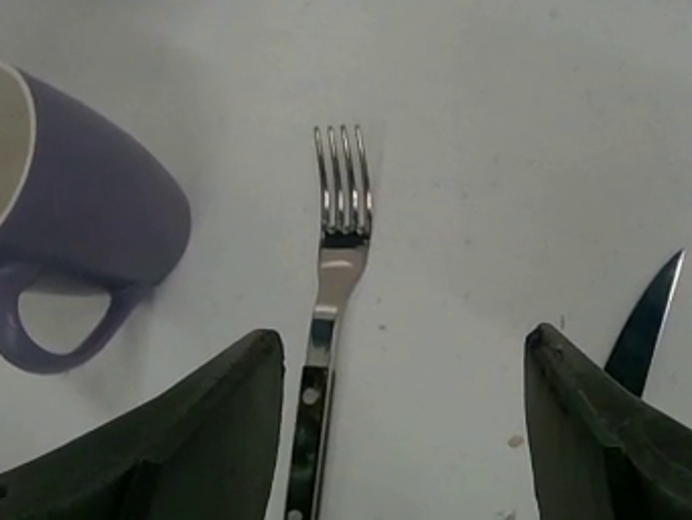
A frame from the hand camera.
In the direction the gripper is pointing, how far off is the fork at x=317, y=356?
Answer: 92 mm.
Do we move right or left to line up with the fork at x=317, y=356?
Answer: Left.
